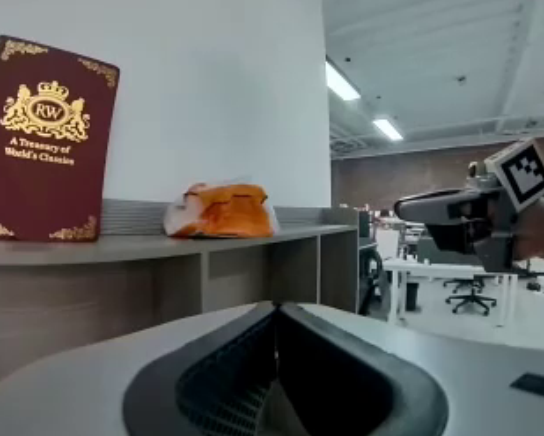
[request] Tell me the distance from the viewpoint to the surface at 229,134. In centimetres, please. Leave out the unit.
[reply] 54.7
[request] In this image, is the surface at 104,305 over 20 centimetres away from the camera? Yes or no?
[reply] Yes
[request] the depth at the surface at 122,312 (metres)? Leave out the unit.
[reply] 0.382
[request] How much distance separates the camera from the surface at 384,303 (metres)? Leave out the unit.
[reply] 3.043
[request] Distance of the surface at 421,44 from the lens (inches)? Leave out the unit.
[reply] 80.7
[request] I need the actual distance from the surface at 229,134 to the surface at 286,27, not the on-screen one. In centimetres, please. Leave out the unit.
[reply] 47.9
